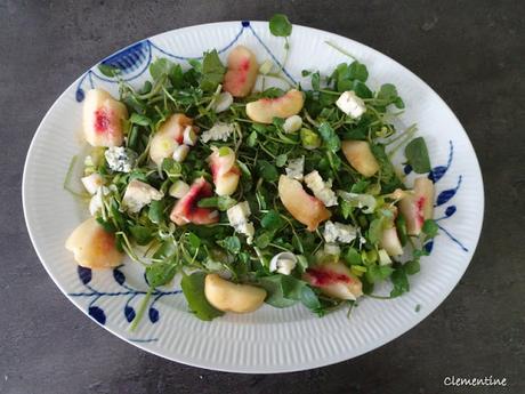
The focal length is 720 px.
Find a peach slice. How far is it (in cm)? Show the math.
Position in the image: (334, 280)
Edge pixels: (306, 270), (362, 290)
Span in the image = sqrt((362 - 306)^2 + (290 - 270)^2) = 59 px
Real span ≈ 4.6 cm
Depth = focal length * real span / span in the image = 720 * 4.6 / 59 = 56.1 cm
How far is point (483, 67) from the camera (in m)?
0.663
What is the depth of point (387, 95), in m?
0.593
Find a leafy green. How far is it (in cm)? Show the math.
Position in the image: (198, 297)
Edge pixels: (187, 275), (210, 320)
Span in the image = sqrt((210 - 187)^2 + (320 - 275)^2) = 51 px
Real span ≈ 3.9 cm
Depth = focal length * real span / span in the image = 720 * 3.9 / 51 = 55.1 cm
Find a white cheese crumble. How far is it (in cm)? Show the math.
Position in the image: (139, 195)
Edge pixels: (122, 202), (156, 190)
Span in the image = sqrt((156 - 122)^2 + (202 - 190)^2) = 36 px
Real span ≈ 2.8 cm
Depth = focal length * real span / span in the image = 720 * 2.8 / 36 = 56.0 cm
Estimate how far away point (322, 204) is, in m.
0.561
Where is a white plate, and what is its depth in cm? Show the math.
Position in the image: (266, 323)
Edge pixels: (26, 220), (482, 217)
Span in the image = sqrt((482 - 26)^2 + (220 - 217)^2) = 456 px
Real span ≈ 36.4 cm
Depth = focal length * real span / span in the image = 720 * 36.4 / 456 = 57.5 cm
